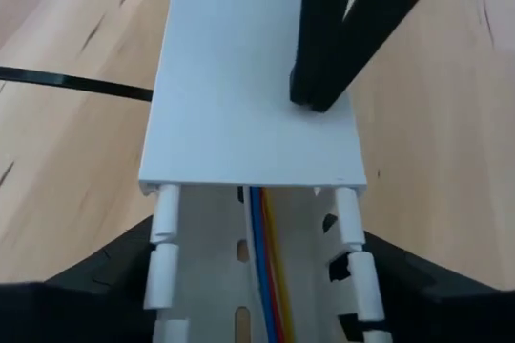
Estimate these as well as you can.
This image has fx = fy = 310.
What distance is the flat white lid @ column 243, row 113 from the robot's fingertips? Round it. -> 4 cm
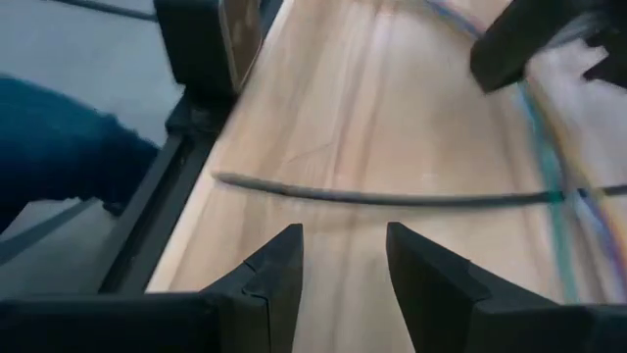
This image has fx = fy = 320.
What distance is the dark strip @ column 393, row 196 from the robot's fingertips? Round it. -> 3 cm
